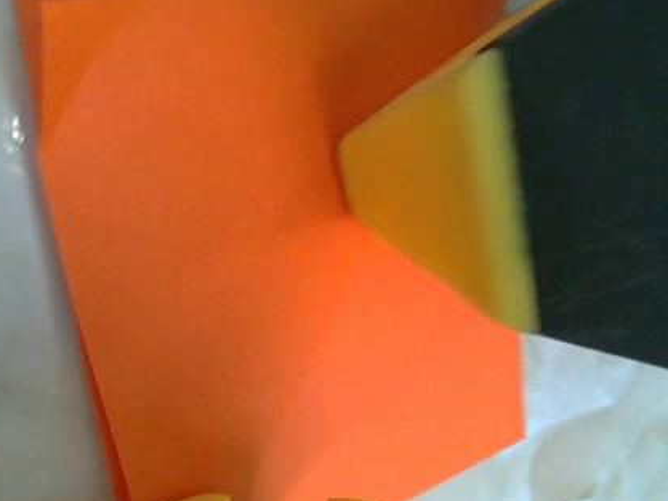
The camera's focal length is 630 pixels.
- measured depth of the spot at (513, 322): 7.4 cm.
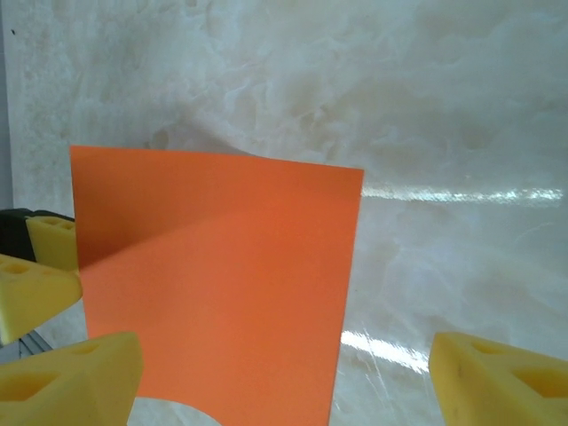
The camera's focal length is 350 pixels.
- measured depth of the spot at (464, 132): 13.1 cm.
